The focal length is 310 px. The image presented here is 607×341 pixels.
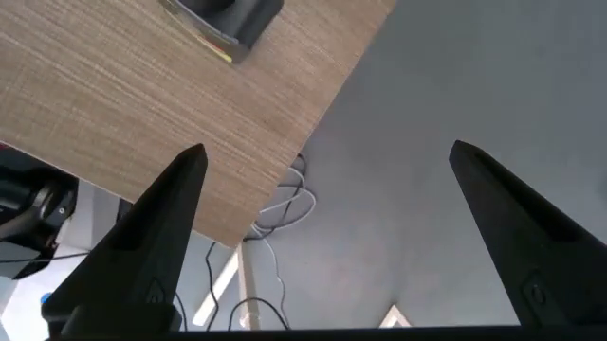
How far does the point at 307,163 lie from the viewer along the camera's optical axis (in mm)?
976

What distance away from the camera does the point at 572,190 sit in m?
1.283

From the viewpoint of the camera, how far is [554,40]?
3.575ft

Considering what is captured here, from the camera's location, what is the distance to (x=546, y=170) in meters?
1.223

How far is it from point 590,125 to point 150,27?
1606 mm

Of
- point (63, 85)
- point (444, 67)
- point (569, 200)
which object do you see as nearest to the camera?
point (63, 85)

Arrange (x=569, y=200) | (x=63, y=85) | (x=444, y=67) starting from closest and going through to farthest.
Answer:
(x=63, y=85) → (x=444, y=67) → (x=569, y=200)

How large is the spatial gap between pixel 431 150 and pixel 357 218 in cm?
35.2

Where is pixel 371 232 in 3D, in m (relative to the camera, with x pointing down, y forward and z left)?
(0.226, 1.091, -0.241)

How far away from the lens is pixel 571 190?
1282 millimetres

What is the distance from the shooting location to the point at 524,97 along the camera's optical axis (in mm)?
1112

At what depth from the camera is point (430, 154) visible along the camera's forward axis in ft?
3.554

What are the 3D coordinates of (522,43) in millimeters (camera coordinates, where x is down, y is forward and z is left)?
(-432, 1060, -755)

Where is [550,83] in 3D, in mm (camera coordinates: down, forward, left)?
(-309, 1123, -904)

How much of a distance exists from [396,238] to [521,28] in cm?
83.7

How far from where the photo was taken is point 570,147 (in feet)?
4.010

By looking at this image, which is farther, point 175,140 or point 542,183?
point 542,183

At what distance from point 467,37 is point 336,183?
2.104ft

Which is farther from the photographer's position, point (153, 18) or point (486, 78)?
point (486, 78)

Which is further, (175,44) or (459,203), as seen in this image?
(459,203)

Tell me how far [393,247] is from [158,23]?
1.090 m

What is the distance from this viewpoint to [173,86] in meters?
0.208

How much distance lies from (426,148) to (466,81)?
0.842 ft
